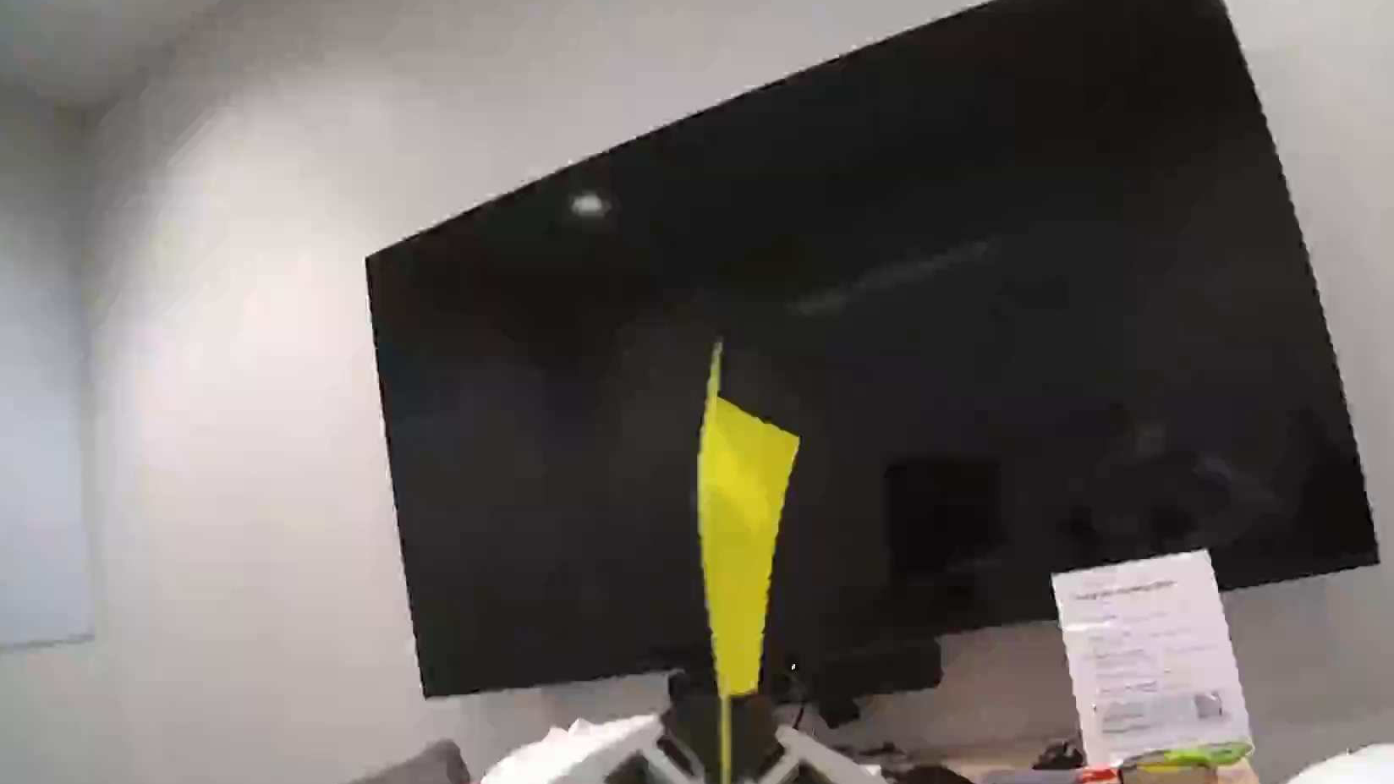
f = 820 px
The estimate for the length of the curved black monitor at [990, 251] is 1.64 m.
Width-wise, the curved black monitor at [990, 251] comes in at 0.96 m.
